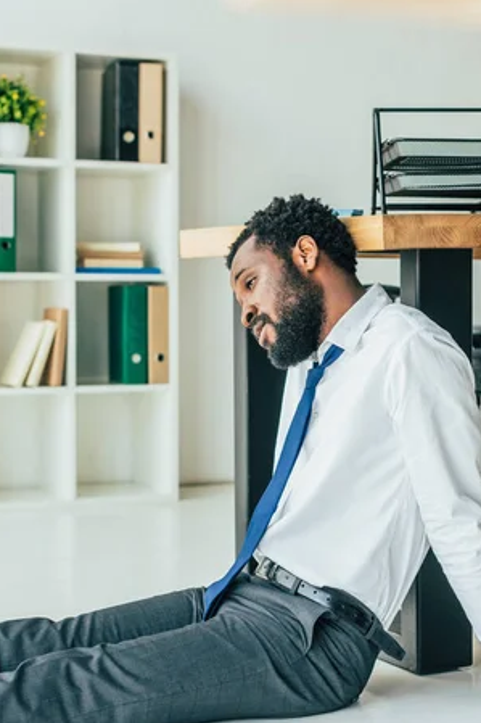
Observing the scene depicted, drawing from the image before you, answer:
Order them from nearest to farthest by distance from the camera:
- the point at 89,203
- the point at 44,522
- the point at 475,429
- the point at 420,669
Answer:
the point at 475,429
the point at 420,669
the point at 44,522
the point at 89,203

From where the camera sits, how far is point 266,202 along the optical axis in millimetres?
5263

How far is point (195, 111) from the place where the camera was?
5.13m

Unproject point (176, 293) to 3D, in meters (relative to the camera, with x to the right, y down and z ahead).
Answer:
(-0.24, -0.25, 4.75)

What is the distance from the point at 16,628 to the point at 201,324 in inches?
124

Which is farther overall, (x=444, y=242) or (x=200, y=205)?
(x=200, y=205)

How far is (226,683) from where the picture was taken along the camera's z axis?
1942 mm

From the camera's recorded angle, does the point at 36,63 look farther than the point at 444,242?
Yes

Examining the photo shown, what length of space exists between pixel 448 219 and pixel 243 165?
3036 mm

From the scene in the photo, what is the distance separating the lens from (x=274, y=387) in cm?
280

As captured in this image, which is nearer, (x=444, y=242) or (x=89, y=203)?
(x=444, y=242)

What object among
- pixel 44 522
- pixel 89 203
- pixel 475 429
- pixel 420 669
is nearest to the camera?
pixel 475 429

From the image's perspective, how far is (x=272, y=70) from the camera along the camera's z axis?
5.25 metres

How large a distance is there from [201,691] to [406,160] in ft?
3.60

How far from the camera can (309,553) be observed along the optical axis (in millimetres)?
2048

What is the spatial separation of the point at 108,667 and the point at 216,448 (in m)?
3.38

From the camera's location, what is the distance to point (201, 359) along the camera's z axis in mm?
5190

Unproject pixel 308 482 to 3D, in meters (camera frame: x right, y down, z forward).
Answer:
(0.11, 0.20, 2.08)

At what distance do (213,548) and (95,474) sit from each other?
55.0 inches

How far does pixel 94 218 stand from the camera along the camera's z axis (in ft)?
16.4

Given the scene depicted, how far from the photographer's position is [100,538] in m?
3.91

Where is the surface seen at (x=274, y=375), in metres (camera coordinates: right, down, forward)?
(0.07, 0.03, 2.79)

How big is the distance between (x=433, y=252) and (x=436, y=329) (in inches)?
10.4
